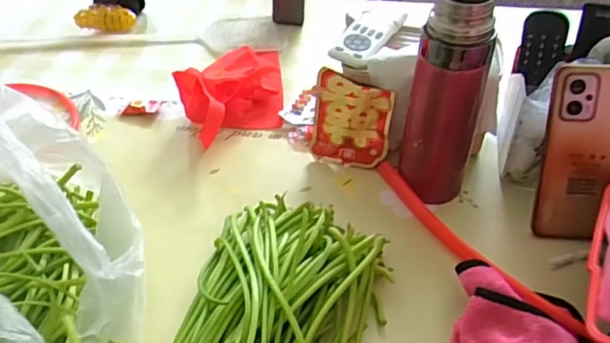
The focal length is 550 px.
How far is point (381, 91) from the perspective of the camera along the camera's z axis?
57.3cm

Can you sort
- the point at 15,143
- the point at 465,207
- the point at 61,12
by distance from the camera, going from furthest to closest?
the point at 61,12
the point at 465,207
the point at 15,143

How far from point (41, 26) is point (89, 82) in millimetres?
192

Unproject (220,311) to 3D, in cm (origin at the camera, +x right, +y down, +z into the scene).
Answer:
(-6.6, 10.9, 42.4)

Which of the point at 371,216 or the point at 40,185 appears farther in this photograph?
the point at 371,216

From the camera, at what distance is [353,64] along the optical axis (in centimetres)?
57.9

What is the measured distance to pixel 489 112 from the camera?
1.870ft

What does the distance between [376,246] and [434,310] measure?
76 millimetres

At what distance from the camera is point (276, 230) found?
19.06 inches

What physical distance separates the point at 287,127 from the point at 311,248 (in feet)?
0.746

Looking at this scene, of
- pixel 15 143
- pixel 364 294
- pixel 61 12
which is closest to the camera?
pixel 15 143

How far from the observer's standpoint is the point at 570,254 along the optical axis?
1.663ft

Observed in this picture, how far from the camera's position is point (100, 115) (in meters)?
0.689

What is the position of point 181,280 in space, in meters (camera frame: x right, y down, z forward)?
(-0.115, 0.102, 0.512)

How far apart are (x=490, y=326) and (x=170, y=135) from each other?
0.417m

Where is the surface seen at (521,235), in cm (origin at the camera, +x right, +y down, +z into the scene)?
(21.5, 6.4, 54.4)

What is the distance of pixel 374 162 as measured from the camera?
603mm

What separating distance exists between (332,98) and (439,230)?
18.1 cm

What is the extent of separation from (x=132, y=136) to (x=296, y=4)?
1.112 feet

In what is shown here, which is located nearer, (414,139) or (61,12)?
(414,139)

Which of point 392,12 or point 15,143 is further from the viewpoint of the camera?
point 392,12

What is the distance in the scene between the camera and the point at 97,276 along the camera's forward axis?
1.121 feet

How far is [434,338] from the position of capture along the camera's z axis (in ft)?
1.493
